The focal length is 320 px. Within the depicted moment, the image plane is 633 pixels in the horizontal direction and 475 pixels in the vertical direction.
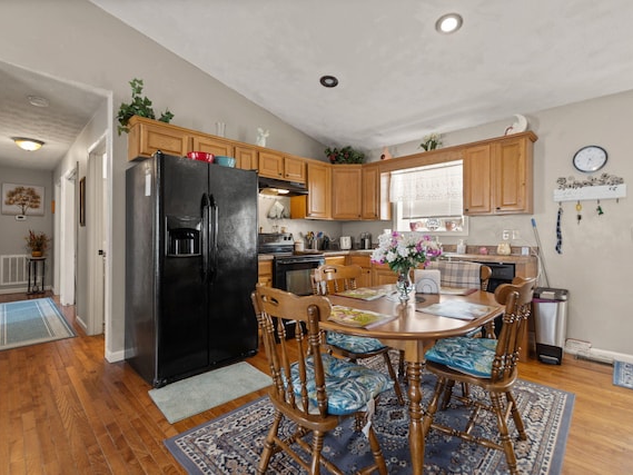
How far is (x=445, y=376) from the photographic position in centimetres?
167

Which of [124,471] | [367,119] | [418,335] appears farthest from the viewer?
[367,119]

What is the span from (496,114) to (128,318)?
4.42 metres

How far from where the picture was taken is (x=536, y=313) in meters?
3.06

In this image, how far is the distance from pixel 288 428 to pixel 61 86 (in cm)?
341

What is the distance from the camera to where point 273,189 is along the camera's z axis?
417 cm

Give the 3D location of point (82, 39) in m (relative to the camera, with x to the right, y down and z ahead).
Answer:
(-2.09, -1.77, 2.86)

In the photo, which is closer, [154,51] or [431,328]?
[431,328]

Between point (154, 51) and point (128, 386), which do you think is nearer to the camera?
point (128, 386)

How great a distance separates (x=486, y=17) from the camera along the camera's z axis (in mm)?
2355

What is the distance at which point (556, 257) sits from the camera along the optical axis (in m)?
3.33

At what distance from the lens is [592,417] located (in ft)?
6.75

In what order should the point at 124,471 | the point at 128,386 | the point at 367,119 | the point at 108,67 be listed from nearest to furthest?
1. the point at 124,471
2. the point at 128,386
3. the point at 108,67
4. the point at 367,119

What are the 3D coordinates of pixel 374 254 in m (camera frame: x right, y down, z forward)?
(0.36, 0.10, 1.96)

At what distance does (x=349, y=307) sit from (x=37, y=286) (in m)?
7.40

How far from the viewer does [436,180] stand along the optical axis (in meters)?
4.36

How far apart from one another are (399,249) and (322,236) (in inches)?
127

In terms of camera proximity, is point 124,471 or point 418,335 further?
point 124,471

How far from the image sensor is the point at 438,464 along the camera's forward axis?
163 centimetres

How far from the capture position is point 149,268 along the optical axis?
2.58m

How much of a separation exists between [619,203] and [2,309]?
7.93 metres

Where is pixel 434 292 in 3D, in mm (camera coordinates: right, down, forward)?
(805, 372, 2174)

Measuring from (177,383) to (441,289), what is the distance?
2.18 m
